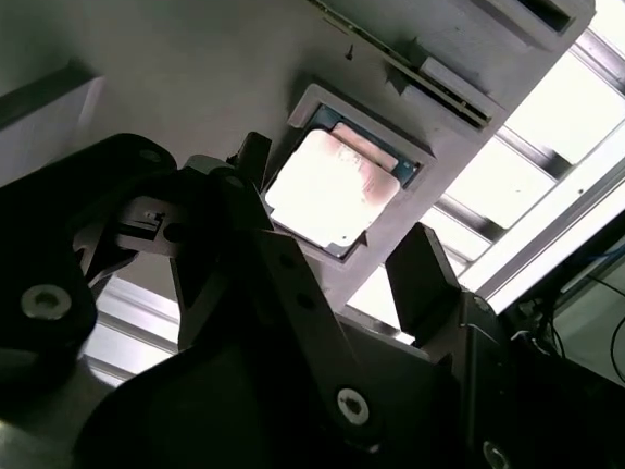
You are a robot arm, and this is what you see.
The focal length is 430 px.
Range to point (225,353)? Measure in meters. -> It's 0.074 meters away.
Range to point (320,105)? Measure in meters. -> It's 0.155 meters away.
Range to point (82,335)? Measure in meters. -> It's 0.062 meters away.
Range to point (136,105)? Measure in meters. -> It's 0.166 meters away.
Range to point (600,173)? Measure in meters. -> It's 0.188 meters away.
Range to point (7,63)? Measure in meters. -> It's 0.158 meters away.
Along the viewing direction, how far away is point (12,102)? Measure in meters. -> The depth is 0.124 meters.
